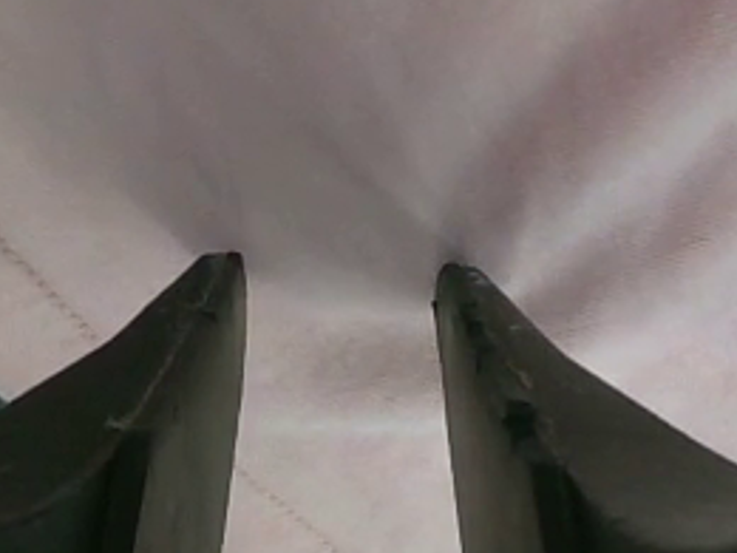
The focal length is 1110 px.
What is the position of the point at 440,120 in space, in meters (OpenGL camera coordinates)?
(0.009, 0.019, -0.136)

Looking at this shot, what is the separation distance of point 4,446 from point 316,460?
10.8 centimetres

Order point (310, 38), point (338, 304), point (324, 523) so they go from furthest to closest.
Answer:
point (324, 523) > point (338, 304) > point (310, 38)

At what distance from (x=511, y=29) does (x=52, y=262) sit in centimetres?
7.9

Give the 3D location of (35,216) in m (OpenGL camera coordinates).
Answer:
(-0.048, 0.009, -0.158)

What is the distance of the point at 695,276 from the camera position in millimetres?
149

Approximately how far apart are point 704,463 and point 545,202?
63 mm

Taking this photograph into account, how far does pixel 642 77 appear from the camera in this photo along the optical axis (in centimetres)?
12.8

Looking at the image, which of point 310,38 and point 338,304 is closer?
point 310,38

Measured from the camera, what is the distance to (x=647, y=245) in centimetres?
14.6

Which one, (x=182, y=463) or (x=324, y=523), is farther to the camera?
(x=324, y=523)

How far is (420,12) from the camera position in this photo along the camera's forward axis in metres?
0.126

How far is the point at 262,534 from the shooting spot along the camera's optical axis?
208 mm

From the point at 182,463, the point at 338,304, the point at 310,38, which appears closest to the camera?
the point at 182,463

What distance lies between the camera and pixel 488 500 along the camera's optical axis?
0.372 ft

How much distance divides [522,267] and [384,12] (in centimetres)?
4.3

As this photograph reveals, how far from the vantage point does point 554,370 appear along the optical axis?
0.105 metres

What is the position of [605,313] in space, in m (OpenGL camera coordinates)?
(0.033, -0.005, -0.156)

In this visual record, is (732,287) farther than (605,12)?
Yes

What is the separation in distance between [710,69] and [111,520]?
85 millimetres

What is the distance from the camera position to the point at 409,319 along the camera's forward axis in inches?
6.37

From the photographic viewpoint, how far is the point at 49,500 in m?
0.070

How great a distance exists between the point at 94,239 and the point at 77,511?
0.095m
